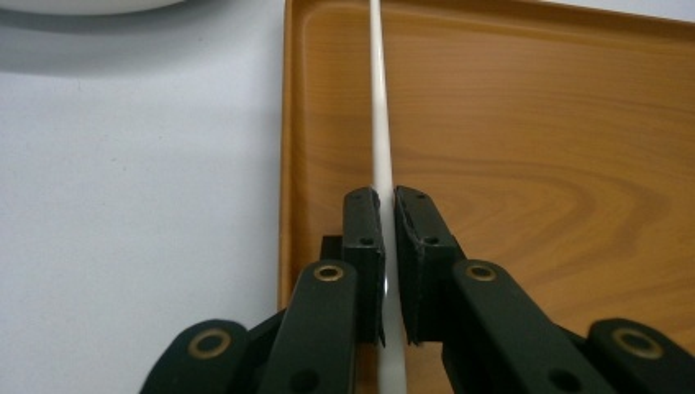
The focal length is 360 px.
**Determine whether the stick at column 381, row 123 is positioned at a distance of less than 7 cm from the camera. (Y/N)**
N

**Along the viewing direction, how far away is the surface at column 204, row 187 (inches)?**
I'd estimate 4.6 in.

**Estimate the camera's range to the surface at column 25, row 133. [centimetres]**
11.7 cm from the camera.

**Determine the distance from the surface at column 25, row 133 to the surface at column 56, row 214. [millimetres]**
Estimated: 35 mm.

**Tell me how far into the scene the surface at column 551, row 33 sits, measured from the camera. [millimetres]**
Roughly 206 mm from the viewpoint.

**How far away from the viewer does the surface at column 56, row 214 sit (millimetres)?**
About 105 mm.

